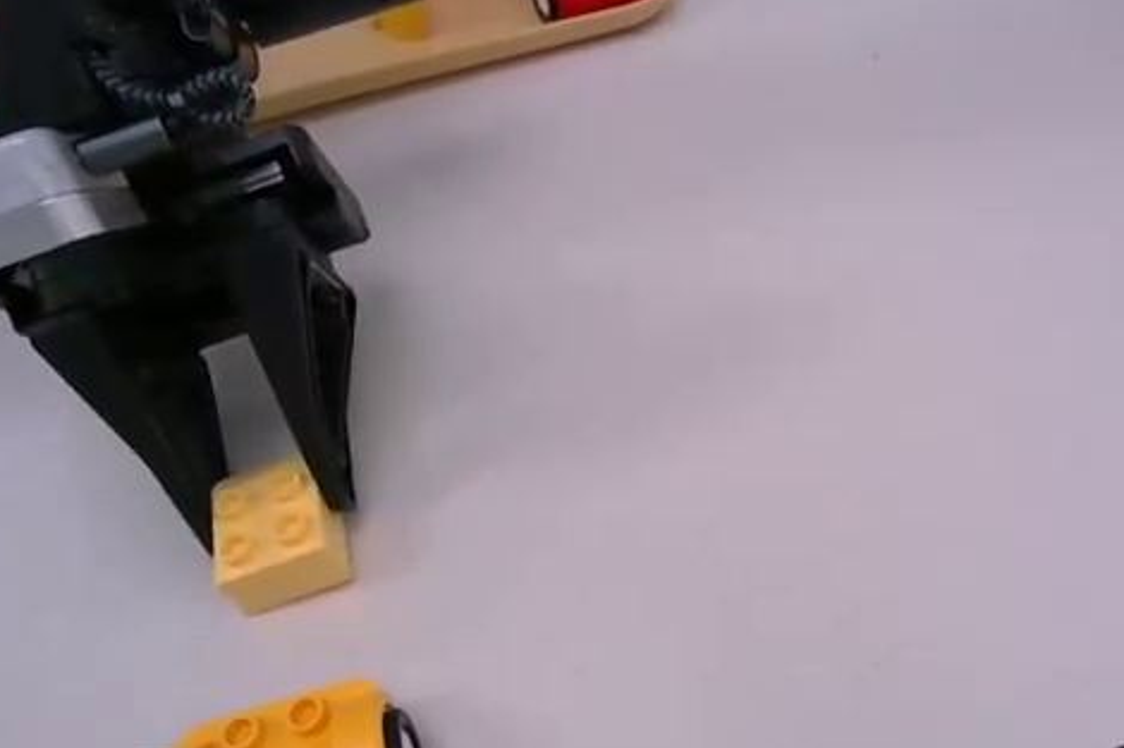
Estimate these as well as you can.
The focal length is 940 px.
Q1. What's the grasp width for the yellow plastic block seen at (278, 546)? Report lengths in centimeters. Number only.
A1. 3.5

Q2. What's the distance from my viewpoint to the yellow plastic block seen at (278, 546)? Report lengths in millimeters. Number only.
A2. 263

